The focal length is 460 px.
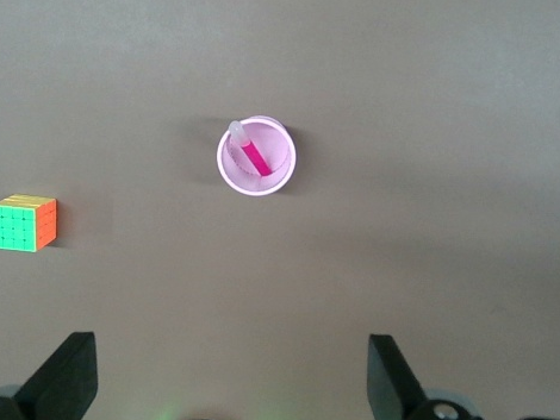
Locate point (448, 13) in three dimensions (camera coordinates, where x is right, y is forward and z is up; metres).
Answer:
(0.213, 0.578, 0.249)

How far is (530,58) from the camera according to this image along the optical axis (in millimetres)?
593

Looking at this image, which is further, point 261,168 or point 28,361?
point 28,361

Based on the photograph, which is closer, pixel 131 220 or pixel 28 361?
pixel 131 220

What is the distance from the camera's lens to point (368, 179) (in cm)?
63.2

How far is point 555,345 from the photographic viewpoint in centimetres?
69.6

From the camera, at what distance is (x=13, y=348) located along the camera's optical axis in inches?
27.50

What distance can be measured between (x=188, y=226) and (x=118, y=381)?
0.28 metres

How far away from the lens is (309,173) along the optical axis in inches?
24.79

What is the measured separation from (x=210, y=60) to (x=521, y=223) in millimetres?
478

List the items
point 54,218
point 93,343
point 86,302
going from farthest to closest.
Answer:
point 86,302, point 54,218, point 93,343

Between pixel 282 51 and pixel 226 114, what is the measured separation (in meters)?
0.11

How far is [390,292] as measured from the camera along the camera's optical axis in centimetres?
67.4

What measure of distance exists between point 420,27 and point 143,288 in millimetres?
521

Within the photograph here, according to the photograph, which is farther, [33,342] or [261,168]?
[33,342]

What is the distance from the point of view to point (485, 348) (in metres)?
0.70

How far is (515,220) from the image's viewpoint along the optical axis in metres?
0.65

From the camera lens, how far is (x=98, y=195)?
2.091 ft

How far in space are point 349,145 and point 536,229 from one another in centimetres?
28.6

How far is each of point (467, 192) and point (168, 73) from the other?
1.422 ft

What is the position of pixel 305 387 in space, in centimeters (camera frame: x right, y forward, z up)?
(3.8, 71.4, -26.8)

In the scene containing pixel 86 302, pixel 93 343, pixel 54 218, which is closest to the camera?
pixel 93 343

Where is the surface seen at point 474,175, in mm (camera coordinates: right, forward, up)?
(263, 631, 47)
